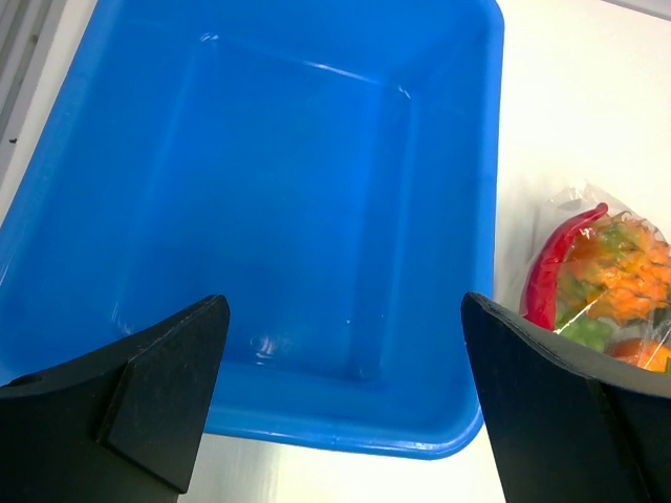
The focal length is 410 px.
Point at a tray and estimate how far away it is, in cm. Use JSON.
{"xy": [316, 189], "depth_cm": 40.9}
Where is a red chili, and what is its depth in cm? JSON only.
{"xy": [556, 263], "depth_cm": 37.5}
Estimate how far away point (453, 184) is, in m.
0.34
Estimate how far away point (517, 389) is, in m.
0.10
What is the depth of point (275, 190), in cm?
39.9
